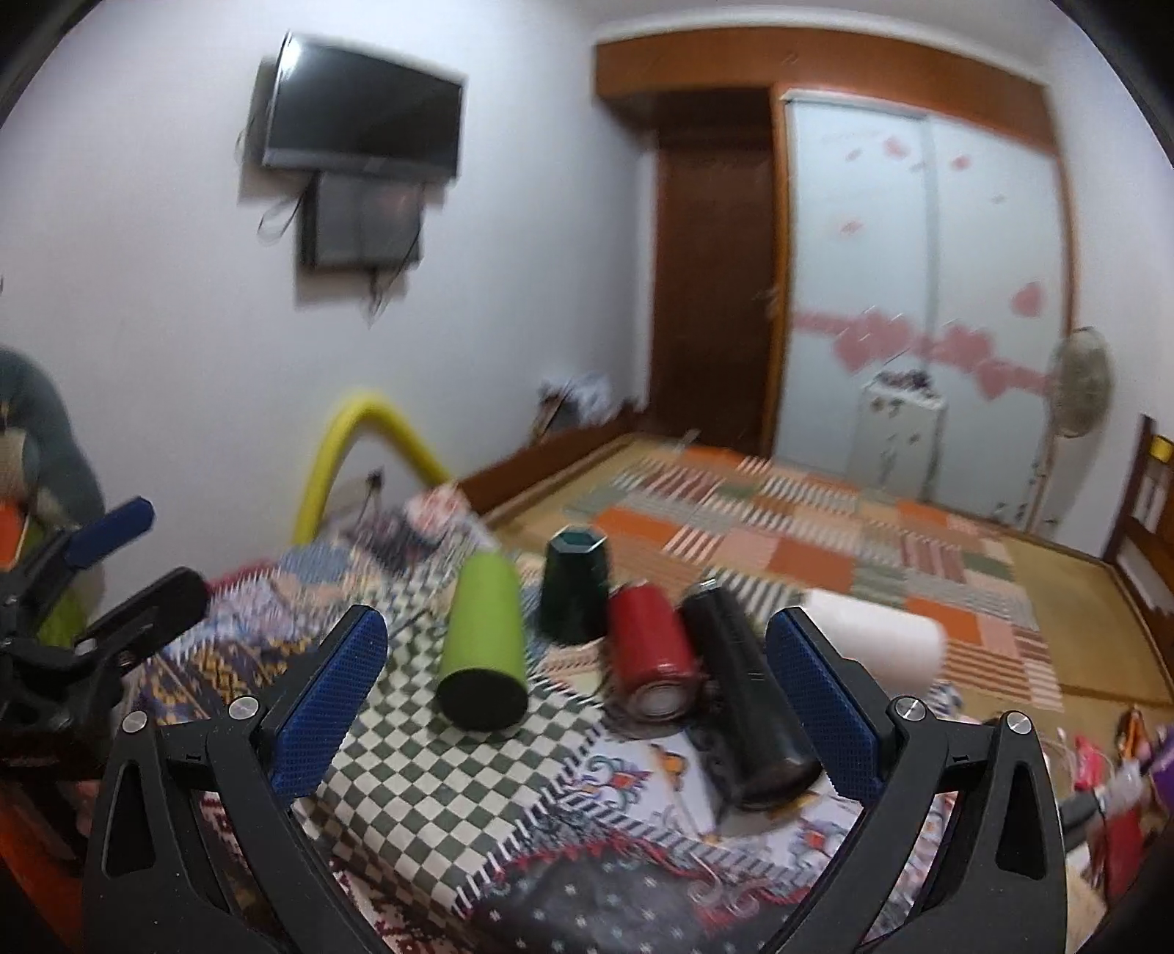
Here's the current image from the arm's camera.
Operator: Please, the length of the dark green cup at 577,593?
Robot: roughly 0.108 m
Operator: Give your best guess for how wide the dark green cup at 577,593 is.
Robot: roughly 0.061 m
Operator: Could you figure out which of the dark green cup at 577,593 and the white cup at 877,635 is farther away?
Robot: the dark green cup
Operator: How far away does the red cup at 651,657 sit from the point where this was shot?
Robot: roughly 0.299 m
